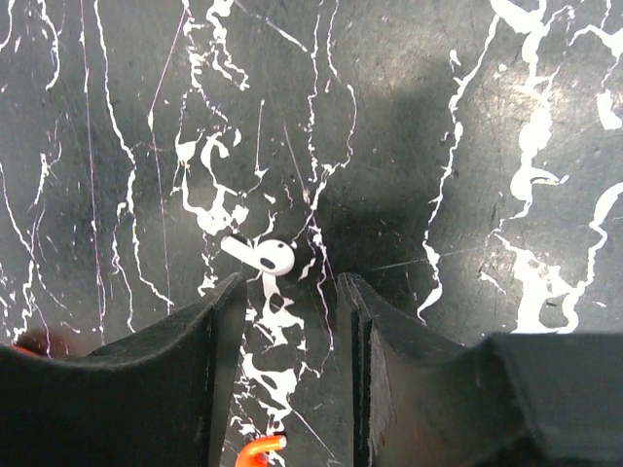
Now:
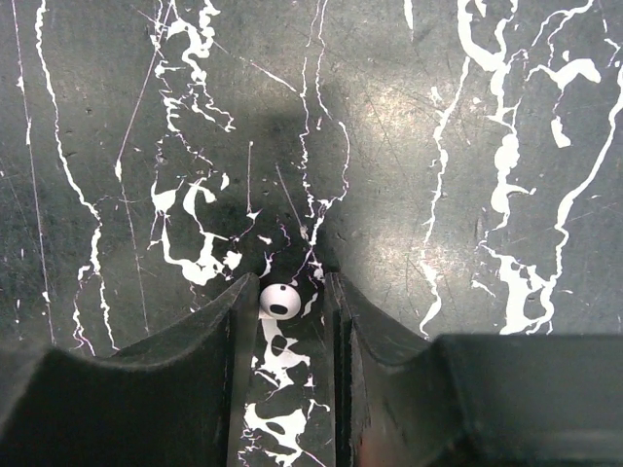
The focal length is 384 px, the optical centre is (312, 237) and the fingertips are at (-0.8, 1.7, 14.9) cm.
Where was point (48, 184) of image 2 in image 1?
[98, 128]
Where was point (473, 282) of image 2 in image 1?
[481, 274]
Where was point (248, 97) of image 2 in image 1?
[262, 56]
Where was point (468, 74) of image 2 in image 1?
[495, 36]
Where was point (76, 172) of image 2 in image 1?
[119, 119]
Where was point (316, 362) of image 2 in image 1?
[310, 327]
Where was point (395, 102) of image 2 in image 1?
[408, 66]
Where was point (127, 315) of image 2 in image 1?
[152, 252]
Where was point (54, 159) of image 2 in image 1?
[104, 106]
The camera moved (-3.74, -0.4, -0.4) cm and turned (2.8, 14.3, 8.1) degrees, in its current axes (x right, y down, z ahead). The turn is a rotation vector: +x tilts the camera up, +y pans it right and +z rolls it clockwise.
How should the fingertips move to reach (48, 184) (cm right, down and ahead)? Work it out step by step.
Same point in image 1: (98, 128)
Lens distortion: small
With the camera's turn undone = (98, 128) rotated by (-2.8, -14.3, -8.1) degrees = (-63, 172)
Disparity in x = -63 - 48 = -111 px
Pixels from centre = -63 - 312 = -375 px
Depth = (focal length * move right - pixels from centre * move ahead) / disparity = (384 * (-3.74) - (-375) * (-0.4)) / (-111) = (-1436.16 - 150) / (-111) = -1586.16 / (-111) = 14.3 cm
Right of the camera ~ -10.0 cm
Down from the camera ~ -2.0 cm
From the fingertips = (right, down, depth) - fingertips = (-10.0, -2.0, 14.3) - (-0.8, 1.7, 14.9) = (-9.2, -3.7, -0.6) cm
Would closing now pinch that exact spot? no
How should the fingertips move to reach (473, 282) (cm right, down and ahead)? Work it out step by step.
Same point in image 1: (481, 274)
Lens distortion: small
With the camera's turn undone = (481, 274) rotated by (-2.8, -14.3, -8.1) degrees = (381, 274)
Disparity in x = 381 - 473 = -92 px
Pixels from centre = 381 - 312 = 69 px
Depth = (focal length * move right - pixels from centre * move ahead) / disparity = (384 * (-3.74) - 69 * (-0.4)) / (-92) = (-1436.16 - (-27.6)) / (-92) = -1408.56 / (-92) = 15.3 cm
Right of the camera = (x - centre x) * depth / focal length = (473 - 312) * 15.3 / 384 = 6.4 cm
Down from the camera = (y - centre y) * depth / focal length = (282 - 237) * 15.3 / 384 = 1.8 cm
From the fingertips = (right, down, depth) - fingertips = (6.4, 1.8, 15.3) - (-0.8, 1.7, 14.9) = (7.2, 0.1, 0.4) cm
Would closing now pinch that exact spot? no
